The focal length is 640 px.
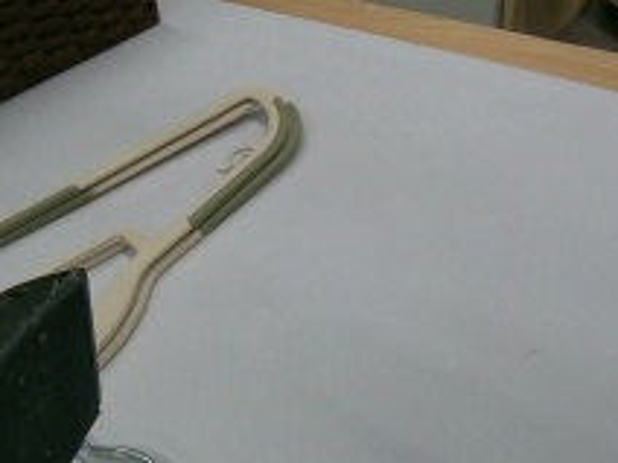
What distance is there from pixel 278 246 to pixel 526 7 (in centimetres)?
143.3

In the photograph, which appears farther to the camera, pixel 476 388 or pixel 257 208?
pixel 257 208

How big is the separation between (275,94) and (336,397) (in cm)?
22.0

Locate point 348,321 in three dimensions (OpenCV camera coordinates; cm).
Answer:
(1.7, 3.9, 27.3)

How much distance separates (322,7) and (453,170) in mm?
300

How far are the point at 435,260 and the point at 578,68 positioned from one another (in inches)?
9.80

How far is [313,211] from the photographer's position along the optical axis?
333 mm

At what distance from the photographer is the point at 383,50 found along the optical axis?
0.468 metres

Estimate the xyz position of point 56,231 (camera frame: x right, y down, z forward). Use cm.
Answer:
(-13.5, 0.0, 34.1)

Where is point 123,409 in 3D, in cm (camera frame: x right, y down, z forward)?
(-7.3, 7.1, 24.9)

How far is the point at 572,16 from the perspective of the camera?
5.979ft

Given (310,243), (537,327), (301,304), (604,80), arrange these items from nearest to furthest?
(537,327), (301,304), (310,243), (604,80)

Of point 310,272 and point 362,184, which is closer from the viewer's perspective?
point 310,272

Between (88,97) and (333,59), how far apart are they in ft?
0.580

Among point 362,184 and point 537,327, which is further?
point 362,184

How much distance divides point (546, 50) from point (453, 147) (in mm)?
178

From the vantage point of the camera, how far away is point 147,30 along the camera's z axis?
53.6 centimetres

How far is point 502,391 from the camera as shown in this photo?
0.239 meters

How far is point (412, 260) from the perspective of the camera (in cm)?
29.8

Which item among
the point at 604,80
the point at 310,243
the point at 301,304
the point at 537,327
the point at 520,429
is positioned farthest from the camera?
the point at 604,80

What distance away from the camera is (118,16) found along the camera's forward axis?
0.511 m

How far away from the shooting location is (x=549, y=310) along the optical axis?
26.7 cm

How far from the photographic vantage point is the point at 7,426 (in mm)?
70
